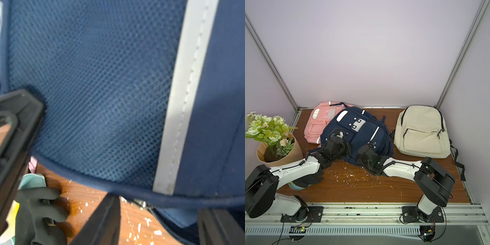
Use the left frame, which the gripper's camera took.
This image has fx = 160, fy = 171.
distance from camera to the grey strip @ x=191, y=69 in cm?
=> Approximately 5.8 cm.
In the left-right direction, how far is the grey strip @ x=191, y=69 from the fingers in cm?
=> Right by 1.5 cm.
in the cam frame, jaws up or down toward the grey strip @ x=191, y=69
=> Up.
